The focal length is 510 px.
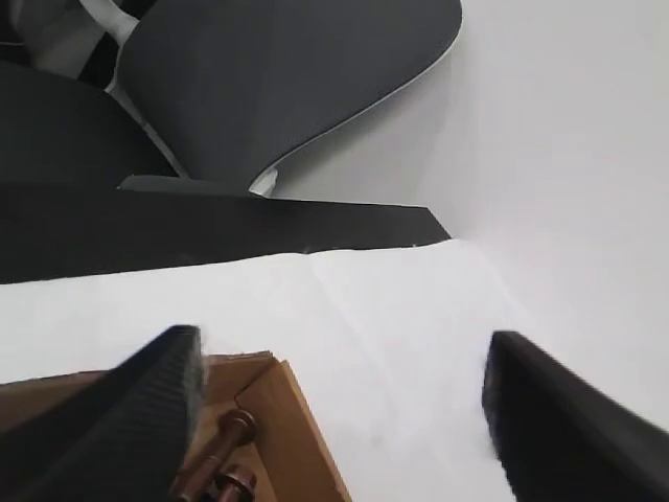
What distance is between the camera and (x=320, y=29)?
2.544ft

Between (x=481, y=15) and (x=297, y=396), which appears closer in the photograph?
(x=297, y=396)

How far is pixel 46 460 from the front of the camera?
0.219ft

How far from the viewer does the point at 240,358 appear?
0.28 metres

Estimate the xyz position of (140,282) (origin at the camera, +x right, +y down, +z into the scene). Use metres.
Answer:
(-0.121, 0.034, 0.323)

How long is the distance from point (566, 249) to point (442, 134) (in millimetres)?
244

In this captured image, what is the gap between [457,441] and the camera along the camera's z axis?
42.5 centimetres

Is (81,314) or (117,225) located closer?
(81,314)

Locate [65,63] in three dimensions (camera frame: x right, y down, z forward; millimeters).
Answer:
(-691, -423, 1334)

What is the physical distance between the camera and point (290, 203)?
521 mm

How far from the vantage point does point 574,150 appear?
0.69 m

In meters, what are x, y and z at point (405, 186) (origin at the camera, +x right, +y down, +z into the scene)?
(0.113, -0.068, 0.833)

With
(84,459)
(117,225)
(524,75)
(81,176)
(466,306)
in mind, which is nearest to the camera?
(84,459)

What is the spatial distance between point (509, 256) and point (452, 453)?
0.40 m

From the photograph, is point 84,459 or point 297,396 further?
point 297,396

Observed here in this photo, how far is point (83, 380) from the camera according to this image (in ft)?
0.71

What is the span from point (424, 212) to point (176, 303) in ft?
1.66

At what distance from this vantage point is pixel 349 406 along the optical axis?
37.0 cm

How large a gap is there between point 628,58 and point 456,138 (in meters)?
0.24

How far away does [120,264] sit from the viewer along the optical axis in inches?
12.83

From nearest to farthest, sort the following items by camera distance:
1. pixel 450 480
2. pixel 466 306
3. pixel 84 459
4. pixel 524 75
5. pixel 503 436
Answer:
pixel 84 459
pixel 503 436
pixel 450 480
pixel 466 306
pixel 524 75

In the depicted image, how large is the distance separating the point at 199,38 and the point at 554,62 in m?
0.56

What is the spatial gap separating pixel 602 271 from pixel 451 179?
243mm
